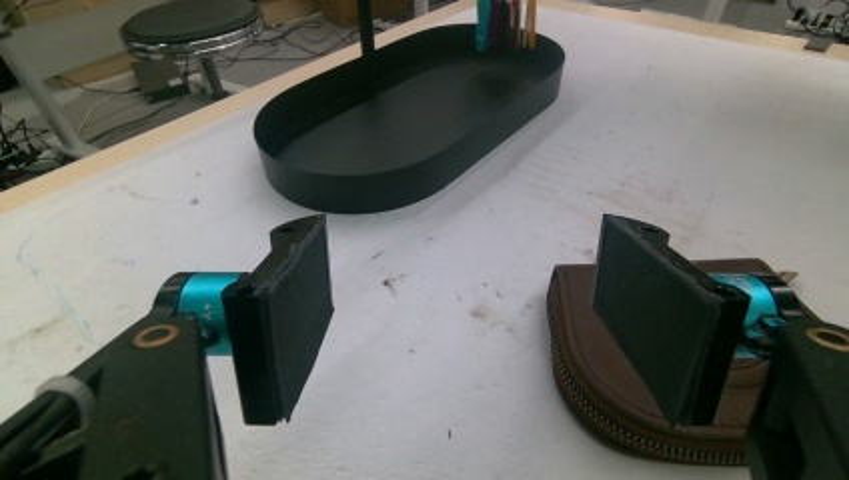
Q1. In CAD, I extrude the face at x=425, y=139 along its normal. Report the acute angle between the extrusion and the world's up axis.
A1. Approximately 1°

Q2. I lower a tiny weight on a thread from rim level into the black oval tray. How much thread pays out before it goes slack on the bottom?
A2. Approximately 2.8 centimetres

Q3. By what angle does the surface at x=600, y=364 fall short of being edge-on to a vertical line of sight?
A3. Approximately 87°

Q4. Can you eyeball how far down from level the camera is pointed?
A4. Approximately 43°

